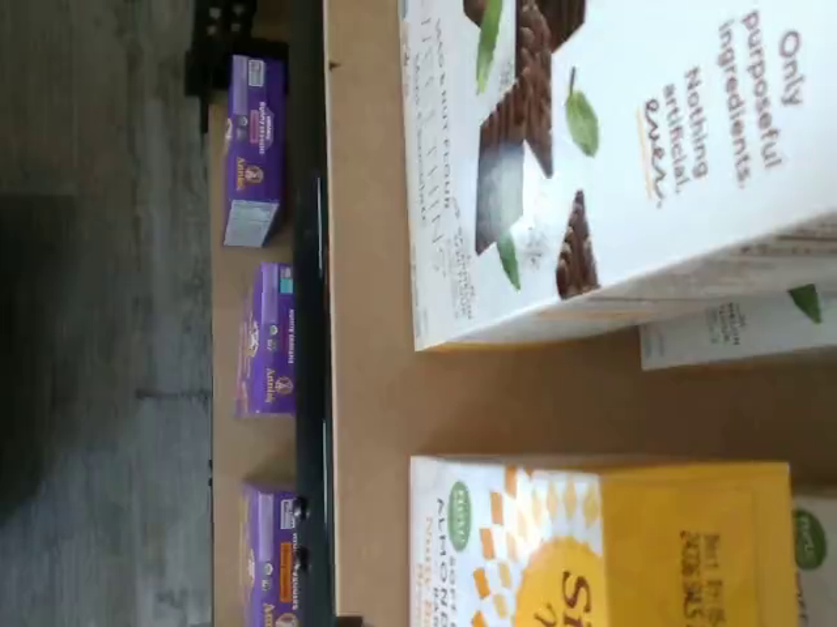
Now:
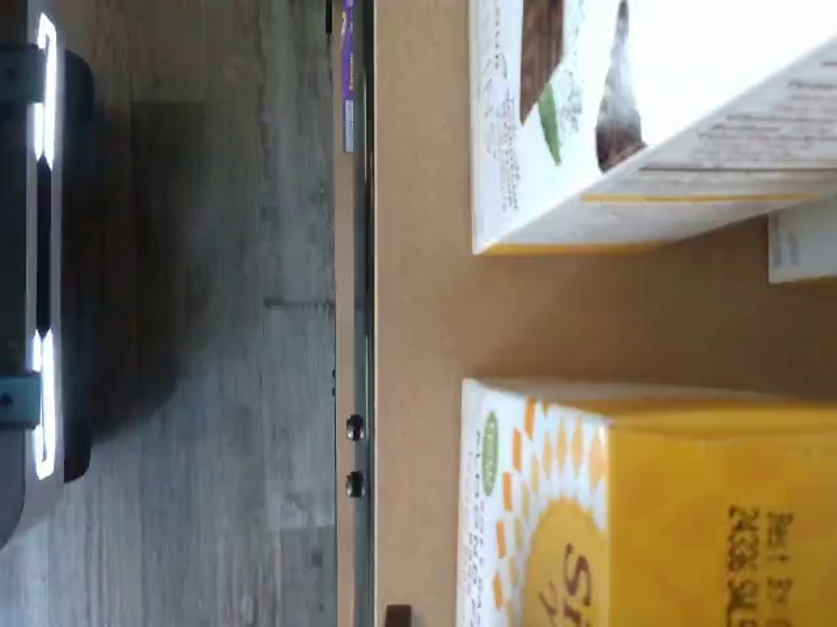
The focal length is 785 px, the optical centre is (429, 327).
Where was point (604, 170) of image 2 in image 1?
[564, 298]
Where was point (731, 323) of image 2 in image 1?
[618, 403]
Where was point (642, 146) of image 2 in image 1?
[598, 286]
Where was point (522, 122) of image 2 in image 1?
[478, 254]
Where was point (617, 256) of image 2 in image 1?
[529, 351]
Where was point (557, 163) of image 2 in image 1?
[517, 289]
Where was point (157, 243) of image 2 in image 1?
[21, 336]
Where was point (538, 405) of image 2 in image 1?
[519, 470]
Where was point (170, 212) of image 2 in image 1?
[36, 304]
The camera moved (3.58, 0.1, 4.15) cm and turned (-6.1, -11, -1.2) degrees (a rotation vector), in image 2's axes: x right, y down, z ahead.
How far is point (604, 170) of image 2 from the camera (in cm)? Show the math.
Match in image 1: (564, 298)
Lens distortion: small
Without the rotation = (564, 298) rotated by (6.1, 11, 1.2) degrees = (730, 214)
Shift in x = 730 - 604 = 126 px
Pixels from centre = 730 - 429 = 301 px
Depth = (focal length × move right - pixels from centre × move ahead) / shift = (785 × 3.58 - 301 × 4.15) / 126 = (2810.3 - 1249.15) / 126 = 1561.15 / 126 = 12.4 cm
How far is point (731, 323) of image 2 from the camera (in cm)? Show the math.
Match in image 1: (618, 403)
Lens distortion: small
Without the rotation = (618, 403) rotated by (6.1, 11, 1.2) degrees = (785, 327)
Shift in x = 785 - 731 = 54 px
Pixels from centre = 785 - 429 = 356 px
Depth = (focal length × move right - pixels from centre × move ahead) / shift = (785 × 3.58 - 356 × 4.15) / 54 = (2810.3 - 1477.4) / 54 = 1332.9 / 54 = 24.7 cm
